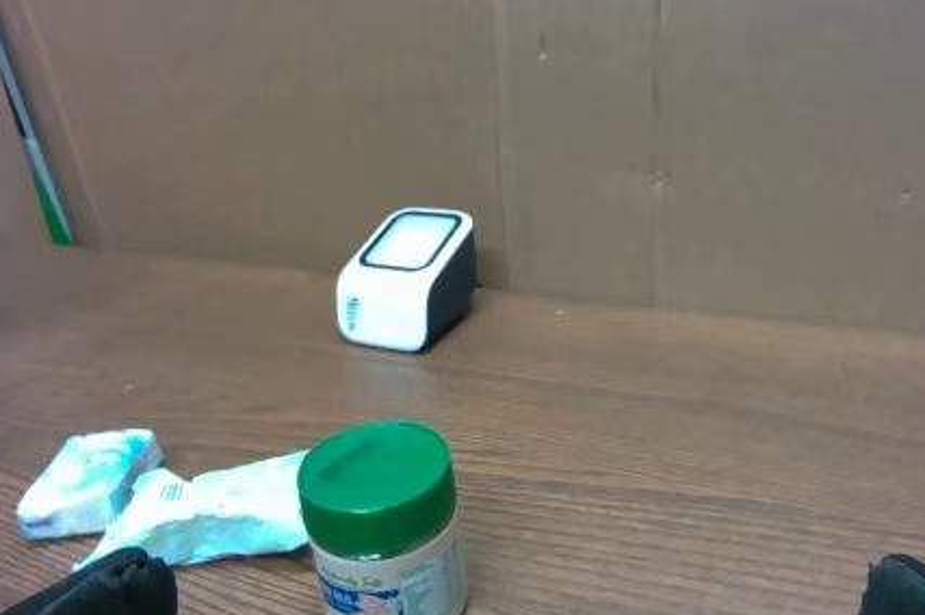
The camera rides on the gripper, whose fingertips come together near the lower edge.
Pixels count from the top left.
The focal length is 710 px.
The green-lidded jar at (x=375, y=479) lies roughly 20.9 cm from the fingertips.
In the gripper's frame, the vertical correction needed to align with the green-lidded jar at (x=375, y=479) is 10.6 cm down.
